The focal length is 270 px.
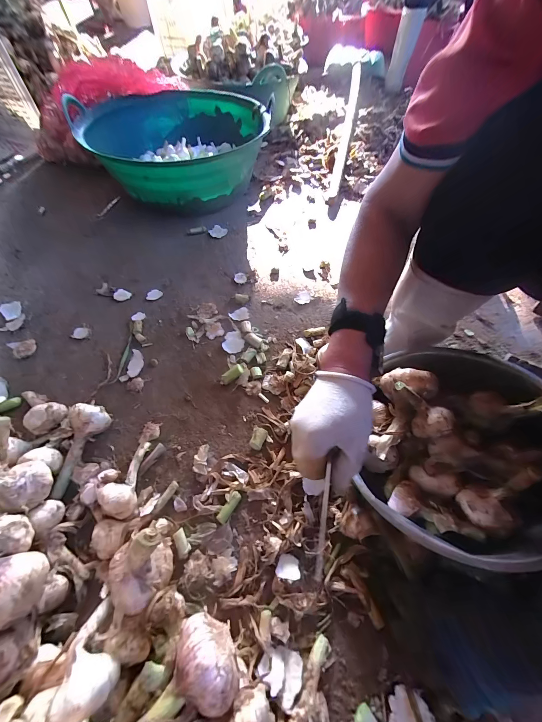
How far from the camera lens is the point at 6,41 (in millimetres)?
1091

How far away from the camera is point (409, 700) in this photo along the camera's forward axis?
29.8 centimetres

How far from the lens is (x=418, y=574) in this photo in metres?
0.310

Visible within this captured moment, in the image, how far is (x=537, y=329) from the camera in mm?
602

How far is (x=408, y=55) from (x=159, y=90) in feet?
3.793

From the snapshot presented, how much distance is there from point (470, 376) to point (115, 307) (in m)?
0.703

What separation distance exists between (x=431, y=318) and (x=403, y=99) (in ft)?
5.070

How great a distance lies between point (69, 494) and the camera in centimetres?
40.3

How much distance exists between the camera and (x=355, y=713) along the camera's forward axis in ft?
0.970

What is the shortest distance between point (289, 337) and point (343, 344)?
11.60 inches

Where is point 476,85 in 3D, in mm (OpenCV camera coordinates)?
(127, -170, 168)

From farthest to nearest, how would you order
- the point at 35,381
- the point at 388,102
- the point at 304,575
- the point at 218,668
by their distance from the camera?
the point at 388,102
the point at 35,381
the point at 304,575
the point at 218,668

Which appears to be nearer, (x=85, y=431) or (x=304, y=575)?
(x=304, y=575)

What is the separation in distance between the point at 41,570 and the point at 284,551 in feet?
0.926

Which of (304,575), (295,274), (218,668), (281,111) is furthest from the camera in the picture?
(281,111)

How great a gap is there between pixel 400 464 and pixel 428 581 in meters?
0.123

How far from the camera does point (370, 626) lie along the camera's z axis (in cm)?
33.7

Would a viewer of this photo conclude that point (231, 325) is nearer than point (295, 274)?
Yes

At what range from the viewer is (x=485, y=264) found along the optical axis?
33.5 centimetres

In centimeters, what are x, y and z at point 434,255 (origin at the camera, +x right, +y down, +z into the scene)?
(20.1, -12.9, 33.3)

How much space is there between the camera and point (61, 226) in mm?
797

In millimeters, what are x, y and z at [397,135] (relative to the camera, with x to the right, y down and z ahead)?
(484, -866, 1041)
